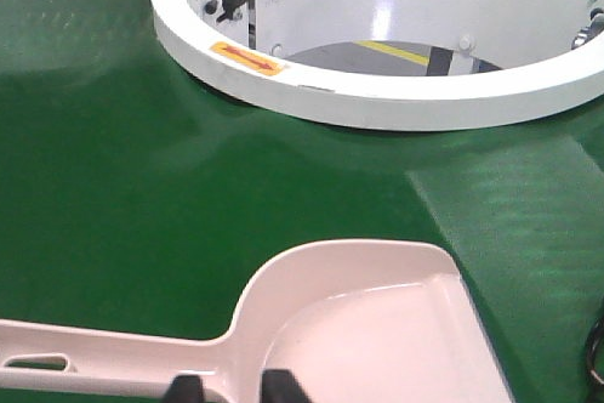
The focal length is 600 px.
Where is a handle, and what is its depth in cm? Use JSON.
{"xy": [5, 352], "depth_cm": 28.3}
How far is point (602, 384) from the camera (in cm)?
35.1
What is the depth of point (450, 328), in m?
0.39
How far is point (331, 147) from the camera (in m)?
0.54
